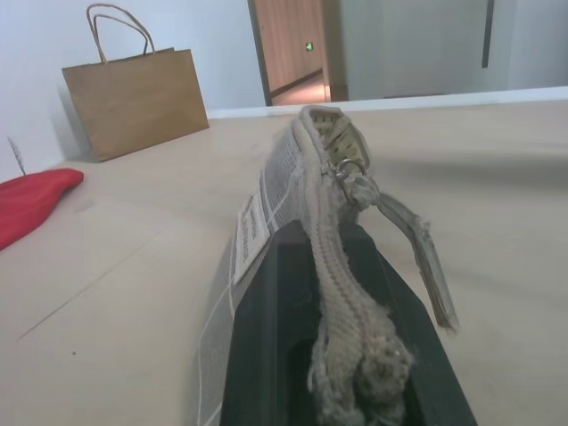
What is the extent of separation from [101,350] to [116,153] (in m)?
0.48

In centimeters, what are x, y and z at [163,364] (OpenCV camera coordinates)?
(-6.1, 7.7, 17.7)

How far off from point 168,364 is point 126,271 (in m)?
0.11

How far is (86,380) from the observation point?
0.579 feet

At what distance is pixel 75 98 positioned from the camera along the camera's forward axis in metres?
0.57

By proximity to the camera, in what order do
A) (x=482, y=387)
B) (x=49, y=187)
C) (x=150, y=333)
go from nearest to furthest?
(x=482, y=387), (x=150, y=333), (x=49, y=187)

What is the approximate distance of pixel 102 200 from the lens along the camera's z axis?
42.3 centimetres

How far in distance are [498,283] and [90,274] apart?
10.95 inches

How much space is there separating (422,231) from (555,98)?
21.28 inches

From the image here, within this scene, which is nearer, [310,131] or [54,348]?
[310,131]

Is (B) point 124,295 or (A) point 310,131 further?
(B) point 124,295

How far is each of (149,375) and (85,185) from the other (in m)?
0.40

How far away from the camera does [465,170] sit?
1.059 feet

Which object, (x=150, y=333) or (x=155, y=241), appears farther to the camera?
(x=155, y=241)

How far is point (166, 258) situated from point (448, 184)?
0.24 m

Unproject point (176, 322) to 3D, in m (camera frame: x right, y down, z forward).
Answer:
(-0.062, 0.064, 0.205)

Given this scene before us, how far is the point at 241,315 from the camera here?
6.6 centimetres

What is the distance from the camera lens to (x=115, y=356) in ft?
0.62

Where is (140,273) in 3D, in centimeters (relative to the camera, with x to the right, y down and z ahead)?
(-10.6, 4.4, 26.0)

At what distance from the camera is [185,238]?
0.978 feet

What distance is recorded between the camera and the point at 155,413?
15.3 centimetres

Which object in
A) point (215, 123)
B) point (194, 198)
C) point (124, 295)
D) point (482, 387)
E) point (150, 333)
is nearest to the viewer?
point (482, 387)

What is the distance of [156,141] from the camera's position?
64.3cm
